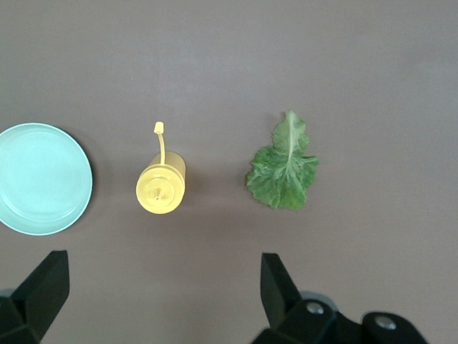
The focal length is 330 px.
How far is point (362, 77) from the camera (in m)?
0.56
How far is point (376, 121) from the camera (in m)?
0.56
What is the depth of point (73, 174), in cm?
57.9
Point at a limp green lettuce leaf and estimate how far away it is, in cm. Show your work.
Position in the image: (278, 179)
Edge pixels: (269, 207), (302, 120)
Size in the image = sqrt((302 - 269)^2 + (207 - 120)^2) = 93 px
Real size: about 16.2 cm
Depth = focal length * real size / size in the image = 330 * 16.2 / 93 = 57.5 cm
